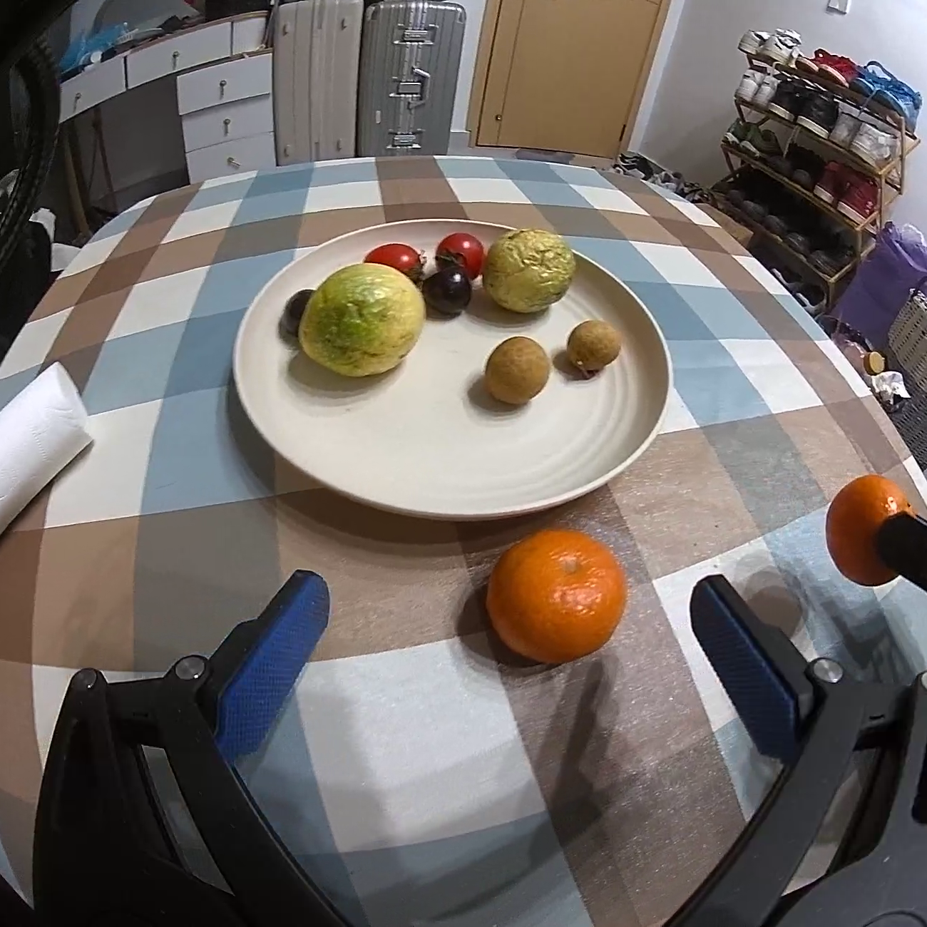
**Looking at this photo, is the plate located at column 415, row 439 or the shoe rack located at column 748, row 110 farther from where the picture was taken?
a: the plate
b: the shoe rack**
b

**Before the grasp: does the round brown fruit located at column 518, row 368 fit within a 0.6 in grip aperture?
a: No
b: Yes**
a

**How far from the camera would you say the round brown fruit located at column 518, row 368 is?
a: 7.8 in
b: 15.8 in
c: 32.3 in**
a

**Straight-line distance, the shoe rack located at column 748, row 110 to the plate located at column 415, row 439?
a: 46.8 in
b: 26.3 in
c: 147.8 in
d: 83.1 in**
d

